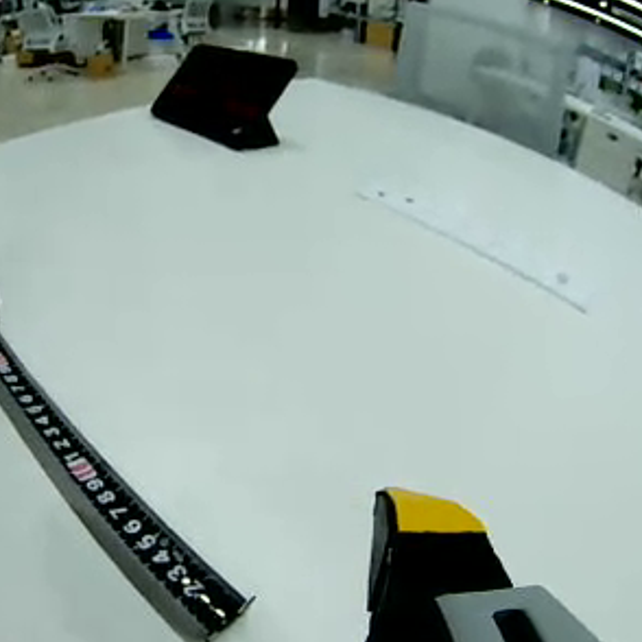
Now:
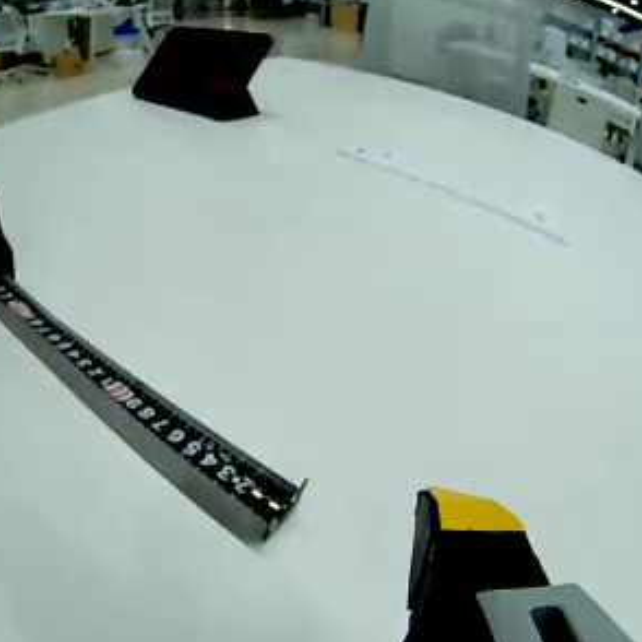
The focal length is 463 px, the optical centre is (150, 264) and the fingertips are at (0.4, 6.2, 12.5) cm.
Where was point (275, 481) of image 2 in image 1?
[225, 589]
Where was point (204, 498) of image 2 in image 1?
[152, 594]
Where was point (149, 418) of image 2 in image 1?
[108, 503]
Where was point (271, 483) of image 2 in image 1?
[221, 591]
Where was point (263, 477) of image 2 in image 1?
[213, 582]
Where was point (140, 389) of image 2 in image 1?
[104, 470]
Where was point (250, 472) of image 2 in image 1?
[201, 576]
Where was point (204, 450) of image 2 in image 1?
[158, 546]
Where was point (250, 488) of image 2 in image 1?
[199, 591]
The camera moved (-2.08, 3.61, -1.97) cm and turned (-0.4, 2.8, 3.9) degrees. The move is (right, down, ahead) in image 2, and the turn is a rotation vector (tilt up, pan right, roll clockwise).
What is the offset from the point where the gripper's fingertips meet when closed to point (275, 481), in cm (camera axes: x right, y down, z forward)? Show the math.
Match in image 1: (225, 589)
Lens distortion: too large to triangulate
Depth ~ 17.3 cm
Right of the camera ~ 5.2 cm
Down from the camera ~ 9.0 cm
From the fingertips = (right, down, depth) - fingertips = (5.2, 9.0, 17.3) - (0.4, 6.2, 12.5) = (4.8, 2.8, 4.8) cm
Between the fingers? no
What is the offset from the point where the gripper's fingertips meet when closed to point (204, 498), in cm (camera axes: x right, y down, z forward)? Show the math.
Match in image 1: (152, 594)
Lens distortion: too large to triangulate
Depth ~ 18.1 cm
Right of the camera ~ 2.3 cm
Down from the camera ~ 10.1 cm
From the fingertips = (right, down, depth) - fingertips = (2.3, 10.1, 18.1) - (0.4, 6.2, 12.5) = (1.9, 3.9, 5.6) cm
Between the fingers? no
